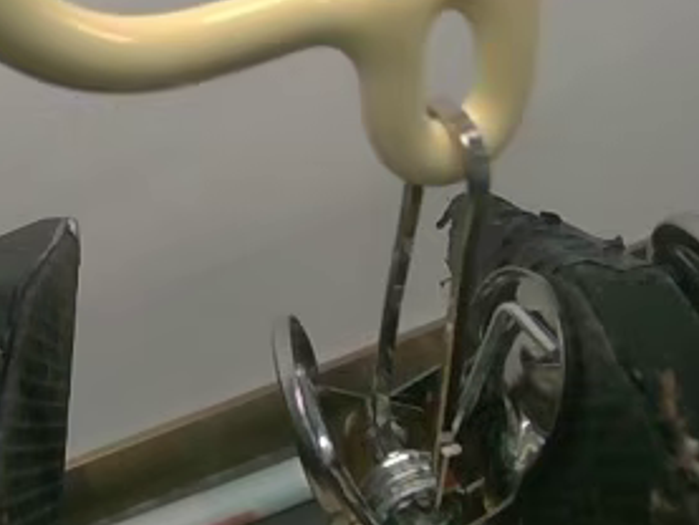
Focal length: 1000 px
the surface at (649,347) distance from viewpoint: 7.8 cm
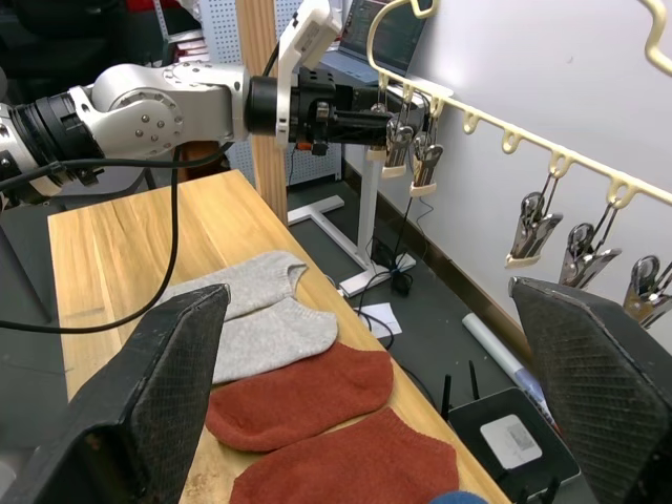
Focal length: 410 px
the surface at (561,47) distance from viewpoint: 81.2 cm
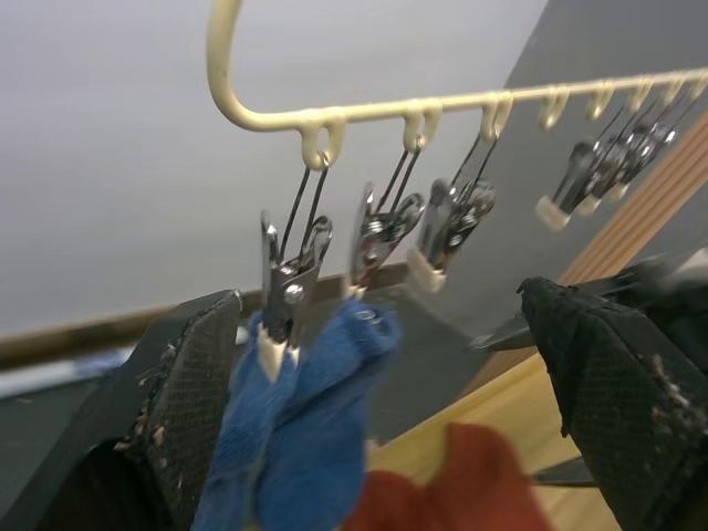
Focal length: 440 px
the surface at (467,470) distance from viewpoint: 31.3 cm
